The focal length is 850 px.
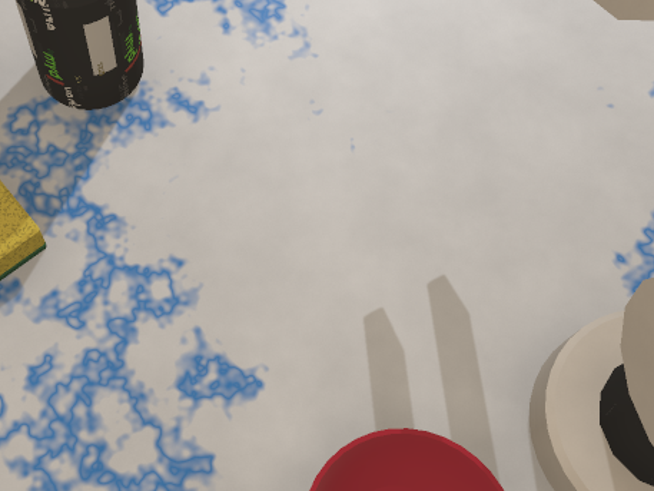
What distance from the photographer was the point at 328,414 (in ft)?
1.72

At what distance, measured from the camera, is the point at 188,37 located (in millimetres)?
618

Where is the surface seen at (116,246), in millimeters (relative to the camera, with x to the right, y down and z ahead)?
(-138, 1, 547)

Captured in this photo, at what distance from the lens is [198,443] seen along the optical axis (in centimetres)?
50.5

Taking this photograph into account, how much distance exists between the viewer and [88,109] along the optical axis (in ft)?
1.89

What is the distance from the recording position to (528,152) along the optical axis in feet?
2.01

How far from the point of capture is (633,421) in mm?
472

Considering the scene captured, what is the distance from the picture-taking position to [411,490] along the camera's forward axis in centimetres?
50.8

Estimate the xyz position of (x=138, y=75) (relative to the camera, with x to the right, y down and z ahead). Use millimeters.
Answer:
(-132, -119, 584)

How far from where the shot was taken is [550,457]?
1.666 feet

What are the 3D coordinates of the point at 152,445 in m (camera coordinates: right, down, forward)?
(-0.104, 0.120, 0.501)

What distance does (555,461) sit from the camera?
502 millimetres
